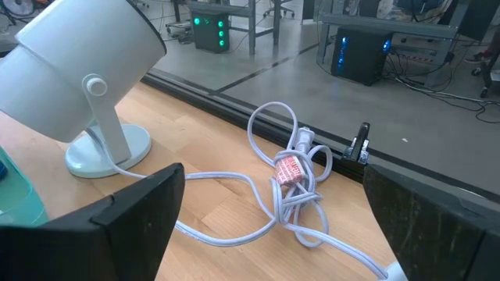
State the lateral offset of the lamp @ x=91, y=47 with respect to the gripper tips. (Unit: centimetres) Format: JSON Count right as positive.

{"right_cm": -16.2}

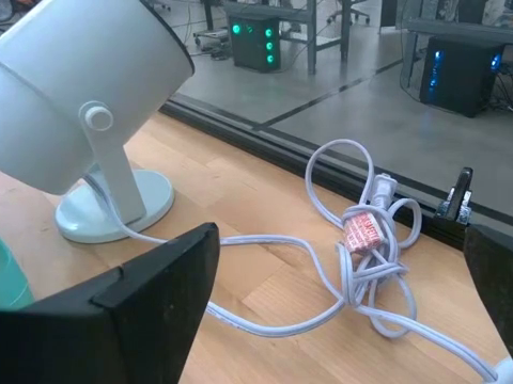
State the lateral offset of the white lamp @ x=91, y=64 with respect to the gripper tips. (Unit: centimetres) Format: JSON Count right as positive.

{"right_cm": -16.2}

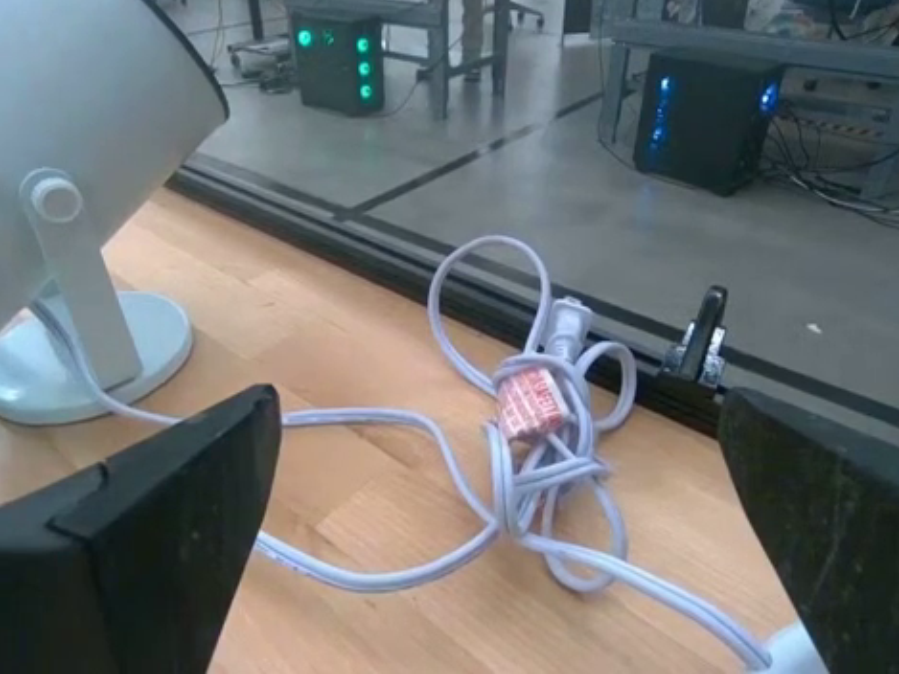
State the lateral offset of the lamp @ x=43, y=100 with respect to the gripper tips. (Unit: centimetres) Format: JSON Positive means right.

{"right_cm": -16.5}

